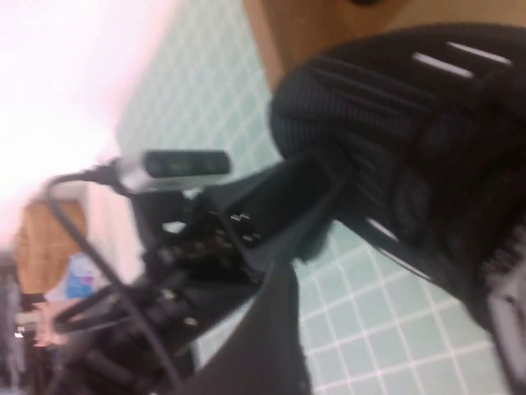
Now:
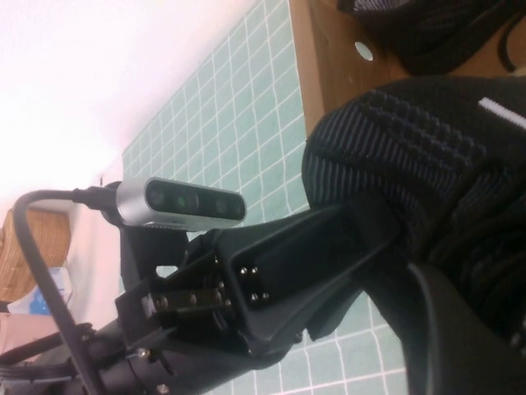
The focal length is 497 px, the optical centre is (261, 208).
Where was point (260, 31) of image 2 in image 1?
out of view
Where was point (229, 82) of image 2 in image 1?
[197, 45]
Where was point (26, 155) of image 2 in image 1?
[26, 153]
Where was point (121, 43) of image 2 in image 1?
[87, 29]
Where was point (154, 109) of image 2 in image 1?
[133, 85]
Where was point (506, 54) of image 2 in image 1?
out of view
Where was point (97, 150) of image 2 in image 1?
[90, 135]
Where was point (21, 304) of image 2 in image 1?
[58, 292]
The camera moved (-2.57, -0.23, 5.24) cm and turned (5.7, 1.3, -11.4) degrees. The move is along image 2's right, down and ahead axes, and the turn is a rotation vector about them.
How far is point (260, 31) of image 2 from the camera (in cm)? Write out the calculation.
In image 1: out of view, so can't triangulate
Estimated depth ≈ 72.5 cm
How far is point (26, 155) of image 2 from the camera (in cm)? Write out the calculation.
In image 1: (26, 153)
Lens distortion: small
Without the rotation = (26, 153) rotated by (-5.7, -1.3, 11.4) degrees = (25, 156)
Shift in x = 25 - 26 = -1 px, too small to triangulate
Estimated depth ≈ 97.7 cm
